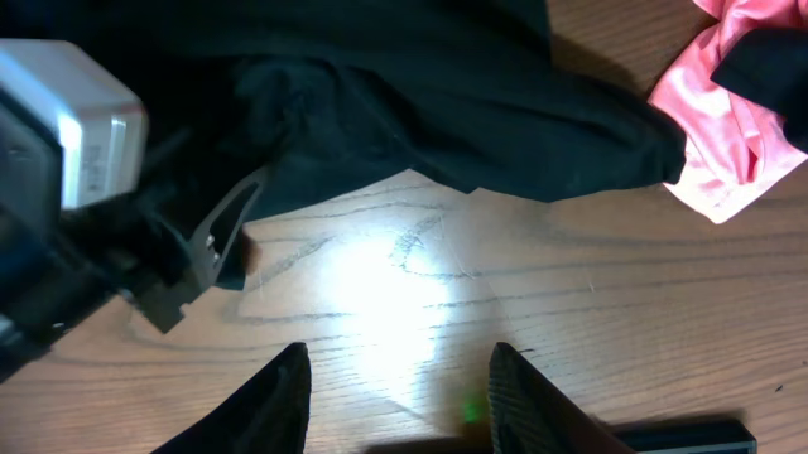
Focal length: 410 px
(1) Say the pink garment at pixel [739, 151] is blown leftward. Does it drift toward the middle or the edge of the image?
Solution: the middle
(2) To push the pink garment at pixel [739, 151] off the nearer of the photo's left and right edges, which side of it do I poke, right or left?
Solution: left
